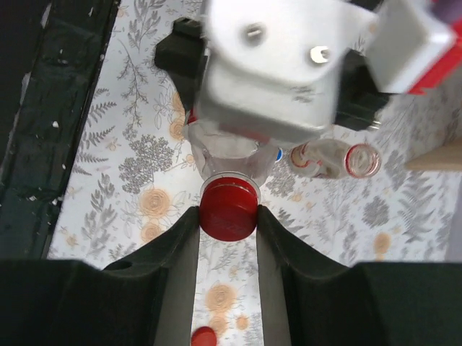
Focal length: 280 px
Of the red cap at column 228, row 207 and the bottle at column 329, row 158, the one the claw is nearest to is the red cap.
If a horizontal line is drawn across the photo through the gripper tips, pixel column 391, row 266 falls below it.
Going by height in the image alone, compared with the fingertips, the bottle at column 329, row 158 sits higher.
